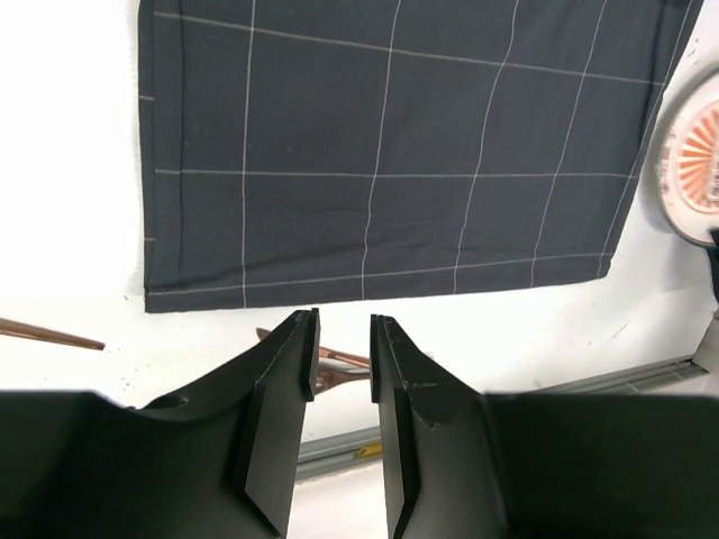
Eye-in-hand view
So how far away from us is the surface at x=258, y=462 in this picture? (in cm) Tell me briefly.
Somewhere near 8.5 centimetres.
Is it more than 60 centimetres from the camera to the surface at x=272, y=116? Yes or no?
no
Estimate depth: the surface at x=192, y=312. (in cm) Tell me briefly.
Looks like 33.0 centimetres.
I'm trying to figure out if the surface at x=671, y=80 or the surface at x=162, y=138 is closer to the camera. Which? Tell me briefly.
The surface at x=162, y=138.
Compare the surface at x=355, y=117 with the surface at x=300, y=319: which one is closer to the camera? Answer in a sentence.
That would be the surface at x=300, y=319.
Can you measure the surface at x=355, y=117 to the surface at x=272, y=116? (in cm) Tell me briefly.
Somewhere around 6.0 centimetres.
